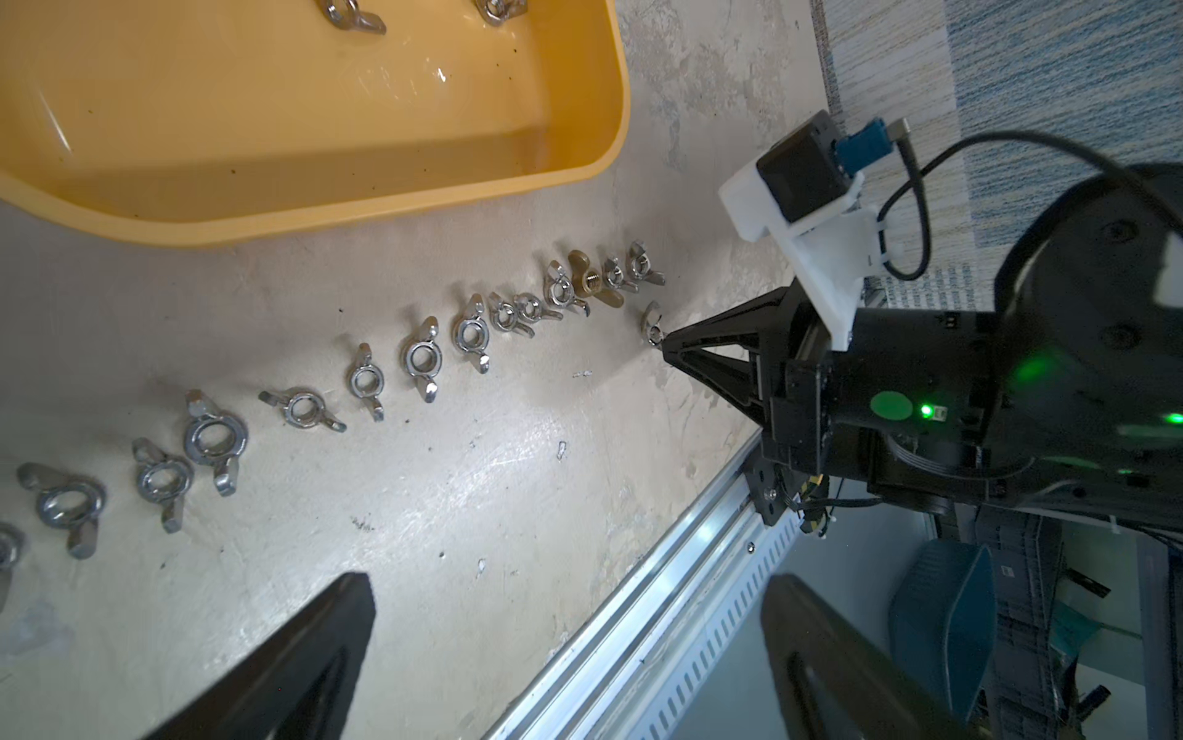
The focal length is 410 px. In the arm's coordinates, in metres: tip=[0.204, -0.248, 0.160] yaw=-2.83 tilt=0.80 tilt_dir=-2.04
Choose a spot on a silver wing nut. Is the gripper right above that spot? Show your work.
Silver wing nut: pixel (652, 319)
Going straight down, the gripper lands at: (404, 481)
Offset right in the image: about 0.180 m
Offset up in the image: about 0.094 m
Image right, in the arm's axes = (cos(yaw), sin(yaw)) = (cos(-2.83), sin(-2.83)) = (-0.952, -0.307)
Image up, in the arm's axes = (-sin(yaw), cos(yaw)) = (0.307, -0.952)
Move = offset right * image right + offset up * image up = 0.180 * (-0.952, -0.307) + 0.094 * (0.307, -0.952) = (-0.143, -0.145) m
Goal = tip + move = (0.204, -0.248) + (-0.143, -0.145) = (0.061, -0.393) m
Distance to move = sqrt((-0.143)^2 + (-0.145)^2) = 0.204 m
Lined up (within 0.02 m)? 0.204 >= 0.02, so no
